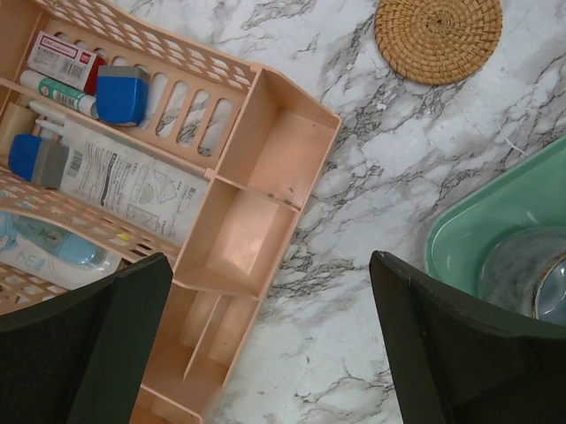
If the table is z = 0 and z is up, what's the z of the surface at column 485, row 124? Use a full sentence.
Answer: Measured up from the table, the surface at column 485, row 124 is at 0.0 cm.
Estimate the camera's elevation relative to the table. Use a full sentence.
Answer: The lens's height over the table is 32.0 cm.
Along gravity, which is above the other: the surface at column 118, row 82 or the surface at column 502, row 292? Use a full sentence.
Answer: Of the surface at column 118, row 82 and the surface at column 502, row 292, the surface at column 502, row 292 is higher.
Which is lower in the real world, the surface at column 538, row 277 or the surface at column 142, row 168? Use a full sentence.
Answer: Of the surface at column 538, row 277 and the surface at column 142, row 168, the surface at column 142, row 168 is lower.
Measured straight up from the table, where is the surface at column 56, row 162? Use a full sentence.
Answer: The surface at column 56, row 162 is 2.0 cm above the table.
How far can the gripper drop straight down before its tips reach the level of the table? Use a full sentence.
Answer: The fingertips are 17.3 cm off the table.
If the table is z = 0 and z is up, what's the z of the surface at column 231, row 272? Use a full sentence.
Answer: Measured up from the table, the surface at column 231, row 272 is at 2.4 cm.
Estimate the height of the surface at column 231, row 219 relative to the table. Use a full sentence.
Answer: The surface at column 231, row 219 is 2.4 cm above the table.
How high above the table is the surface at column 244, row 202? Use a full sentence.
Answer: Measured up from the table, the surface at column 244, row 202 is at 2.2 cm.
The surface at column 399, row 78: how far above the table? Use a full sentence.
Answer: Relative to the table, the height of the surface at column 399, row 78 is 0.0 cm.
